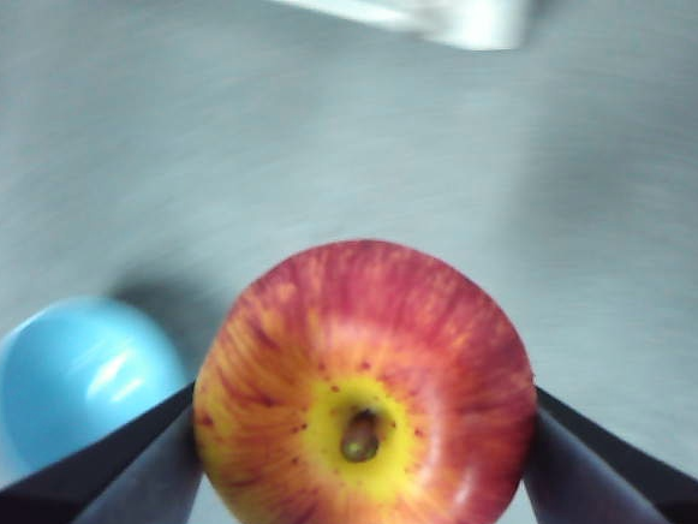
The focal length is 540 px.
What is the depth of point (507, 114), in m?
0.332
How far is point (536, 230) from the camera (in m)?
0.326
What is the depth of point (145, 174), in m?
0.371
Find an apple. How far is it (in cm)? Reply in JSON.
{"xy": [363, 403], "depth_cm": 9.6}
